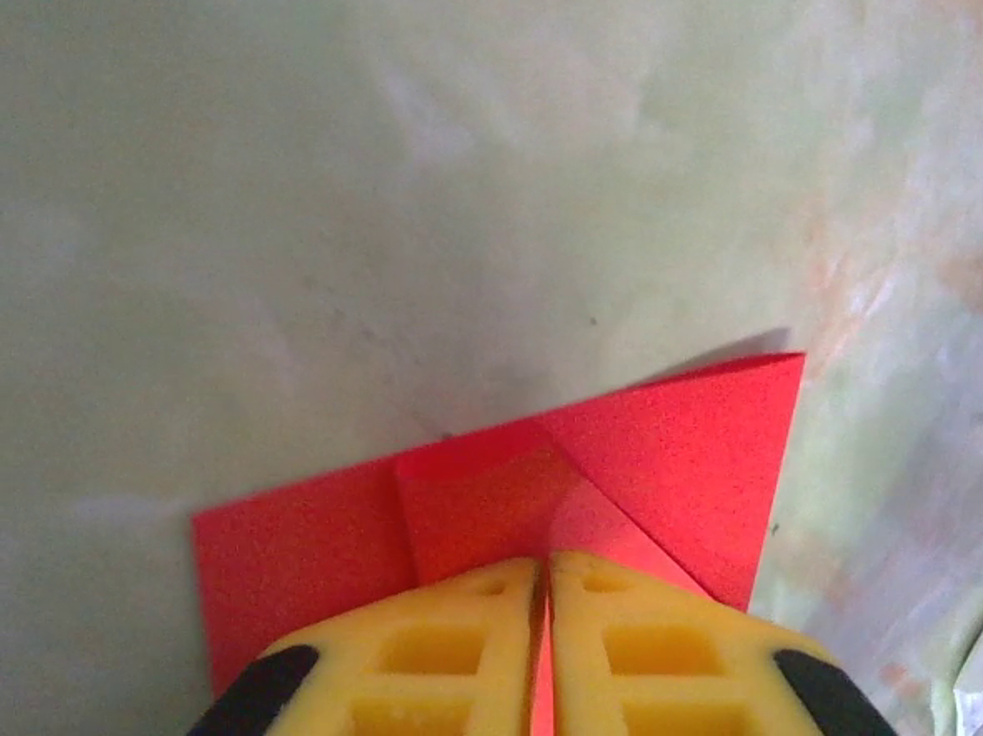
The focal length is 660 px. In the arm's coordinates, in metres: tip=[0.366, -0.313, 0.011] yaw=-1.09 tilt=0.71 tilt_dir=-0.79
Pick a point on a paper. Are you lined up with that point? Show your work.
Paper: at (667, 455)
Spot straight below the gripper: (540, 540)
Gap right in the picture ≈ 0.022 m
Gap up in the picture ≈ 0.009 m
Picture right, in the arm's axes = (cos(yaw), sin(yaw)) = (cos(-1.09), sin(-1.09)) = (0.462, -0.887)
Picture up, in the arm's axes = (-sin(yaw), cos(yaw)) = (0.887, 0.462)
Move = gap right × picture right + gap up × picture up = 0.022 × (0.462, -0.887) + 0.009 × (0.887, 0.462) = (0.018, -0.015) m
Target = tip + move = (0.366, -0.313) + (0.018, -0.015) = (0.384, -0.328) m
Length of the move = √(0.018² + (-0.015)²) = 0.023 m
Lined up (within 0.02 m)? 0.023 ≥ 0.02, so no
